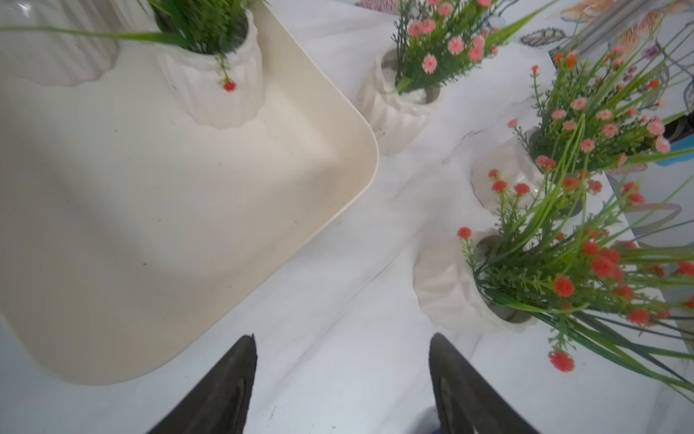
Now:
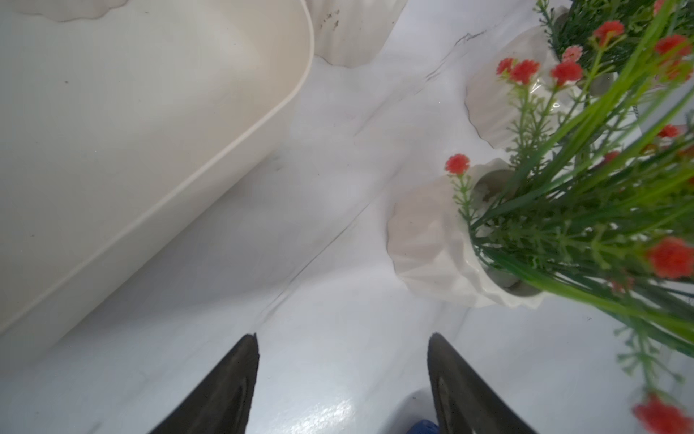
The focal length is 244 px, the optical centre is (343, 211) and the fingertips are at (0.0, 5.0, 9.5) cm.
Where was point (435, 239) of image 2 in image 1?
[450, 279]
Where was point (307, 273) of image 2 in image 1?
[356, 301]
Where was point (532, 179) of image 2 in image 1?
[514, 242]
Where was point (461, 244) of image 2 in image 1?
[468, 283]
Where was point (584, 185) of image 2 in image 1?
[549, 248]
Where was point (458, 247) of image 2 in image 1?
[466, 285]
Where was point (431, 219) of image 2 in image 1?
[447, 265]
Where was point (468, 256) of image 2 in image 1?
[473, 291]
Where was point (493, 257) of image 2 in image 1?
[491, 295]
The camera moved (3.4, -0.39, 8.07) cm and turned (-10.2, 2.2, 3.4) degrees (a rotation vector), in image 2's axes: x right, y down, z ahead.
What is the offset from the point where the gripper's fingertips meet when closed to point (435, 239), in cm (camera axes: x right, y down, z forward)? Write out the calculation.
Match in image 1: (450, 279)
Lens distortion: small, but non-square pixels can throw off triangulation
Depth by eye: about 14.9 cm
Right of the camera = (x - centre x) * depth / focal length = (435 - 343) * 14.9 / 244 = 5.6 cm
Down from the camera = (y - centre y) * depth / focal length = (239 - 211) * 14.9 / 244 = 1.7 cm
From the fingertips = (right, down, depth) - fingertips = (5.6, 1.7, 14.9) - (0.0, 5.0, 9.5) = (5.6, -3.3, 5.4) cm
Between the fingers? no
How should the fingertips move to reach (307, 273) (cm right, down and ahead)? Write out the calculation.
Match in image 1: (356, 301)
Lens distortion: small
Without the rotation = (356, 301) rotated by (10.2, -2.2, -3.4) degrees = (350, 254)
Shift in x = 350 - 307 = 43 px
Pixels from centre = 350 - 343 = 7 px
Depth = (focal length * move right - pixels from centre * move ahead) / shift = (244 * 3.4 - 7 * 8.07) / 43 = (829.6 - 56.49) / 43 = 773.11 / 43 = 18.0 cm
Right of the camera: about -2.7 cm
Down from the camera: about 4.3 cm
From the fingertips = (right, down, depth) - fingertips = (-2.7, 4.3, 18.0) - (0.0, 5.0, 9.5) = (-2.7, -0.7, 8.5) cm
Between the fingers? no
